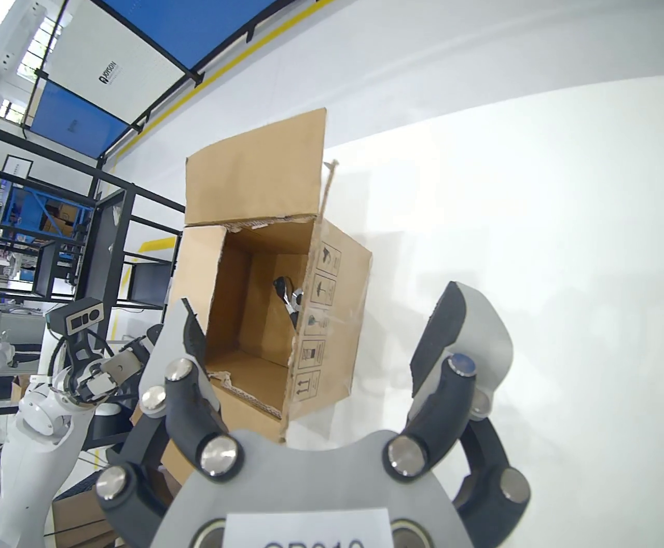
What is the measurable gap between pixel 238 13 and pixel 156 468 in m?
2.723

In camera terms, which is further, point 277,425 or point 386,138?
point 386,138

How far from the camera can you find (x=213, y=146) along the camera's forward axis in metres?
0.386

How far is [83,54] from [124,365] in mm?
3195

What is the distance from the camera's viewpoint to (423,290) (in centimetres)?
36.0

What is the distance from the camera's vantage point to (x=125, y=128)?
9.043 feet

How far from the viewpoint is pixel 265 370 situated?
42.7 cm

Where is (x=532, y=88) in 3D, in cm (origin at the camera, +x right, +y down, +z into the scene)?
(76.4, -69.6, 82.4)

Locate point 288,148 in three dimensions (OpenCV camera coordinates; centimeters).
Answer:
(-4.4, -15.7, 30.1)

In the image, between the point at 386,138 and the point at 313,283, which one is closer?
the point at 313,283

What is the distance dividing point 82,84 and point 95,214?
264.6 cm

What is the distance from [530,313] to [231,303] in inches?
19.34

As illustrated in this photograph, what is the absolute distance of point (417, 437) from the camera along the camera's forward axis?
0.202ft

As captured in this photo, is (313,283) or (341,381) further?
(341,381)

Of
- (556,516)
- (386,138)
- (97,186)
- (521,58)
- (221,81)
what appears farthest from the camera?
(97,186)

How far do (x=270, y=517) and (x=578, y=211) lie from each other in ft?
1.315

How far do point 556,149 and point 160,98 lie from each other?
344.4 cm

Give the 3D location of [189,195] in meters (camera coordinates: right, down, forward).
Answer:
(-0.236, -0.143, 0.432)

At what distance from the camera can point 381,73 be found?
1193mm

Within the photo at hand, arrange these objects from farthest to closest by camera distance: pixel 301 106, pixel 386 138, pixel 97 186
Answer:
pixel 97 186 → pixel 301 106 → pixel 386 138

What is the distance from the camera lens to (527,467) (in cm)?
26.5

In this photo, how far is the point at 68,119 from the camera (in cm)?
247.0

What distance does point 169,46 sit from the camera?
6.382ft
